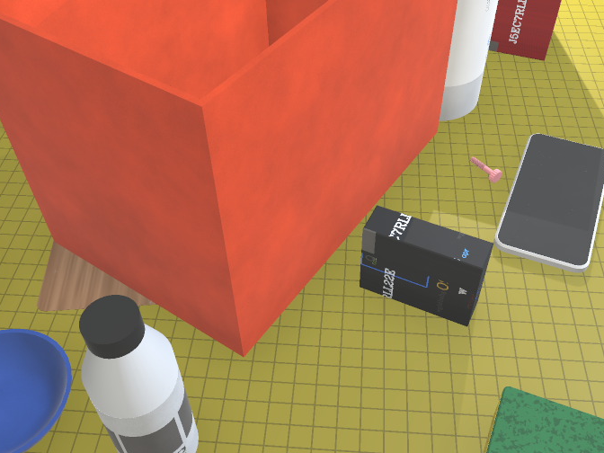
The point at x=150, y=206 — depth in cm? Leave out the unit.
41.5
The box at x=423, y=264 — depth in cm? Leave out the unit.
46.6
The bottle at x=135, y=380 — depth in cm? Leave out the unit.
34.6
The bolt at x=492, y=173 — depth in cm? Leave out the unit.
58.8
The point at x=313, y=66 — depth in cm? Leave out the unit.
39.1
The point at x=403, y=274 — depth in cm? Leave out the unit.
48.4
